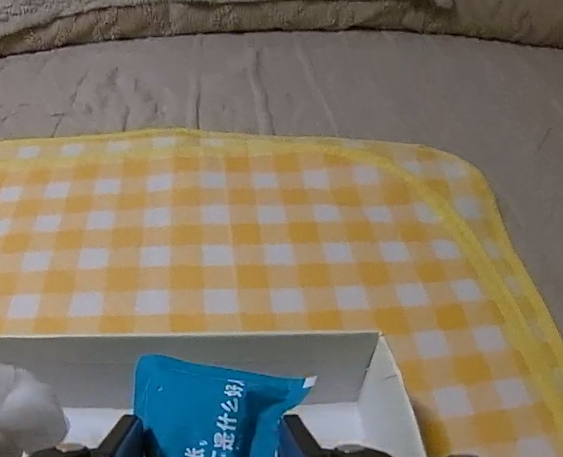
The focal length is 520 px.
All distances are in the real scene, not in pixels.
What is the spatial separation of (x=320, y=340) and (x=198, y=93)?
0.360m

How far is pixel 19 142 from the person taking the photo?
42.3cm

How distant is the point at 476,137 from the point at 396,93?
0.347 ft

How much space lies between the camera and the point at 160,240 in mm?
336

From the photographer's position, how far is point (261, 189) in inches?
15.19

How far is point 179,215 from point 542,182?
1.061 feet

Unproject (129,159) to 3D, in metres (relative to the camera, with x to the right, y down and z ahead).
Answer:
(-0.120, -0.057, 0.405)

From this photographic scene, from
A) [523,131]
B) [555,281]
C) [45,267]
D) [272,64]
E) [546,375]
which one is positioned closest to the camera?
[546,375]

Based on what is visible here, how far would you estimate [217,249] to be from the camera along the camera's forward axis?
0.334m

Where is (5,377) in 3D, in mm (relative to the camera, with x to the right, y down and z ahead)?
(-95, 50, 157)

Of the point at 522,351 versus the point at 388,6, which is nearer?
the point at 522,351

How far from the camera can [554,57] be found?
0.730 m

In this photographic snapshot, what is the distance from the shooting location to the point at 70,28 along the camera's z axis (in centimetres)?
63.9

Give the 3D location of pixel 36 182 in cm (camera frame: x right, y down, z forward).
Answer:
(-19.1, -4.1, 37.9)

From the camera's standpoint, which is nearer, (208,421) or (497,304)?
(208,421)

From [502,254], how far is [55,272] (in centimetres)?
30.6

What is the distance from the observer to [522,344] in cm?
28.9

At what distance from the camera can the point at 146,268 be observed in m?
0.315

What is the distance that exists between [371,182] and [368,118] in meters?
0.119

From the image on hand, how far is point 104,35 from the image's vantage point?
0.656 metres

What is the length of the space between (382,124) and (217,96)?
165 mm

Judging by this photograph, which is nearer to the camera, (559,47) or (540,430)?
(540,430)

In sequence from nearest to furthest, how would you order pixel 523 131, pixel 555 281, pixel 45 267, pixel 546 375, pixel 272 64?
pixel 546 375 → pixel 45 267 → pixel 555 281 → pixel 523 131 → pixel 272 64
